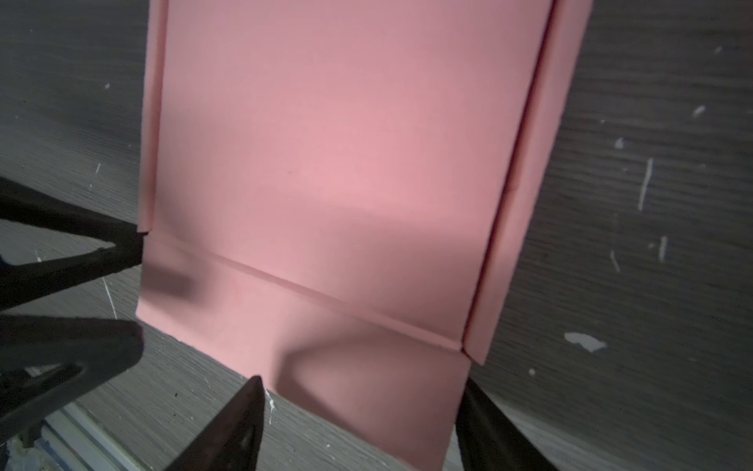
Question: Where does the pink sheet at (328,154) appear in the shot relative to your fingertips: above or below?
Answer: above

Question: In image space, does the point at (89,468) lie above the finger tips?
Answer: no

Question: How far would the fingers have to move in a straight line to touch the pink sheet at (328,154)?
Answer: 3.0 inches

